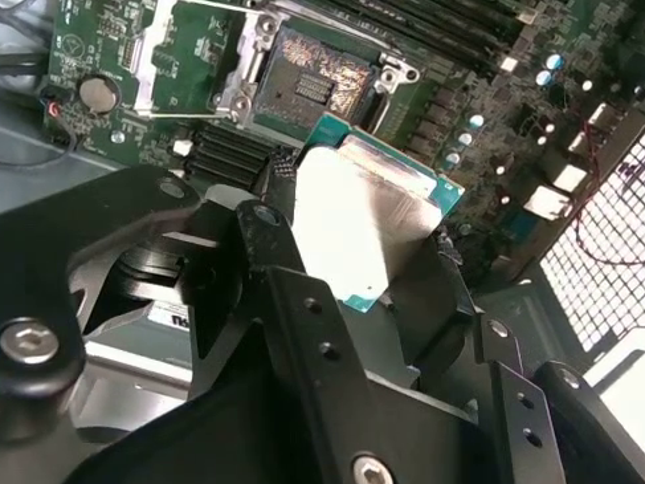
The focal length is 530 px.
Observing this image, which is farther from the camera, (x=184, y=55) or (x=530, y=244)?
(x=530, y=244)

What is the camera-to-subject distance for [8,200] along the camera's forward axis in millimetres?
266

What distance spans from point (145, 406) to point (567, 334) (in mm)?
292

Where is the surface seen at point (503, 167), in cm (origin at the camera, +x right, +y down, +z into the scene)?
(11.0, -4.5, 32.0)

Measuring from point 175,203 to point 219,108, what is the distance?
0.21 metres

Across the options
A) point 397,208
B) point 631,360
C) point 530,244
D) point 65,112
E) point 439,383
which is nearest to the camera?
point 439,383

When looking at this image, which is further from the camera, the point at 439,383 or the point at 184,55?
the point at 184,55

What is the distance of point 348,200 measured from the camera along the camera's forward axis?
14.4cm

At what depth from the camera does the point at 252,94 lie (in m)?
0.30

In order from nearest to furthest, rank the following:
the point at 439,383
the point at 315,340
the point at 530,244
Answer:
the point at 315,340 < the point at 439,383 < the point at 530,244

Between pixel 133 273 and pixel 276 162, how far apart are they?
53mm

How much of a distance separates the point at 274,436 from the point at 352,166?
88mm

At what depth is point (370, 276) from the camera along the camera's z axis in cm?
14.7

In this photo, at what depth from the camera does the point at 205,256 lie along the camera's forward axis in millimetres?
108

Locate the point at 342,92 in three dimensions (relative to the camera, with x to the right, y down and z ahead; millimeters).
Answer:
(11, -84, 297)

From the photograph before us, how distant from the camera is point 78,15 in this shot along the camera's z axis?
279 mm

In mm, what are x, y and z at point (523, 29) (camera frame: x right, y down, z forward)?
(104, -109, 271)

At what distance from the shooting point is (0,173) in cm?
28.1

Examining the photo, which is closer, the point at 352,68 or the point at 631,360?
the point at 631,360

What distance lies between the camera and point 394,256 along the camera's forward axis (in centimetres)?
14.9

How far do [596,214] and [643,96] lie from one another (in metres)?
0.06

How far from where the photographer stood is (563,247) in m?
0.30

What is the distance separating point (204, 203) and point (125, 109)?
22.8 centimetres
